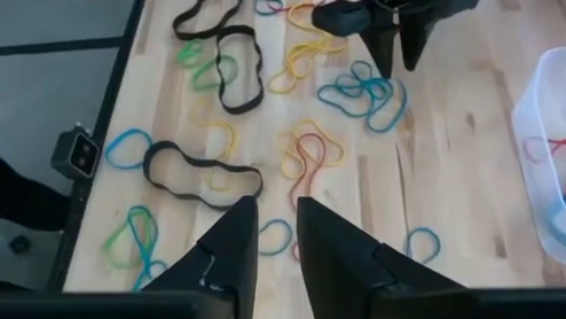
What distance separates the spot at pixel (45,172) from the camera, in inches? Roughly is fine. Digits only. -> 56
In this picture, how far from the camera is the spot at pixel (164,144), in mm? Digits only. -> 455
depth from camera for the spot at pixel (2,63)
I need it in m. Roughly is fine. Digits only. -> 1.75
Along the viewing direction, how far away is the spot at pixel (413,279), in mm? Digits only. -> 64
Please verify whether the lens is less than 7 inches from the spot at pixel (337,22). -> no
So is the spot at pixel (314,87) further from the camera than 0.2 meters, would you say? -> yes
